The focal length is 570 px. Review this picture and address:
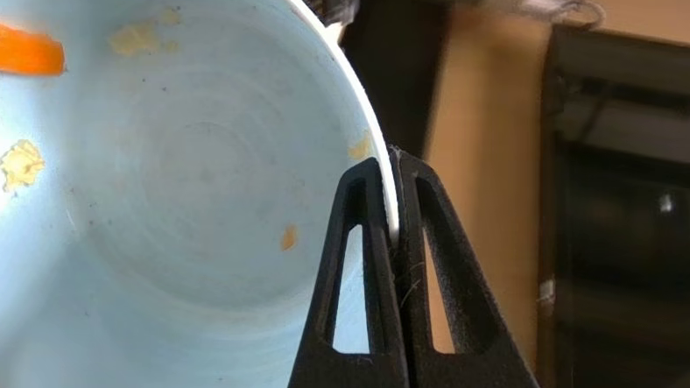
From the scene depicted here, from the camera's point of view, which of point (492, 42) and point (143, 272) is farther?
point (492, 42)

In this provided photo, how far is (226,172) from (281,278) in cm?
3.6

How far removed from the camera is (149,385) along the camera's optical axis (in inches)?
6.26

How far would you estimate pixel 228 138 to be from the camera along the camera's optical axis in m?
0.166

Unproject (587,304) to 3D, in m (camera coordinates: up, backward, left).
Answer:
(-0.130, -0.665, -0.284)

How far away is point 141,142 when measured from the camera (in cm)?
17.2

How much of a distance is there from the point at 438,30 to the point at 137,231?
2.846ft

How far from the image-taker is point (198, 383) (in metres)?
0.159

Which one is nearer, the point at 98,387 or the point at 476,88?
the point at 98,387

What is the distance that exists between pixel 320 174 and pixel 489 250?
610 millimetres

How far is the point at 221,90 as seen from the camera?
0.160 metres

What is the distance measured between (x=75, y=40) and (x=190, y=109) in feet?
0.116

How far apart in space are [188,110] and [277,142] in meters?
0.029

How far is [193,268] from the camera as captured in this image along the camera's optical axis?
176 millimetres

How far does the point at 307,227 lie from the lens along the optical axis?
0.164 meters

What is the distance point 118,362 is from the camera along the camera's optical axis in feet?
0.533

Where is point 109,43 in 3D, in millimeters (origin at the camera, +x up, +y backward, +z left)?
(42, -158, 66)

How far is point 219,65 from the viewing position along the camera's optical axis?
15.6 centimetres

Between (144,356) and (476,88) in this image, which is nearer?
(144,356)

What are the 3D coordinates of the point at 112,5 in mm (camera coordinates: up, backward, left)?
(49, -147, 60)

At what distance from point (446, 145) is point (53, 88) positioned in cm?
70.9
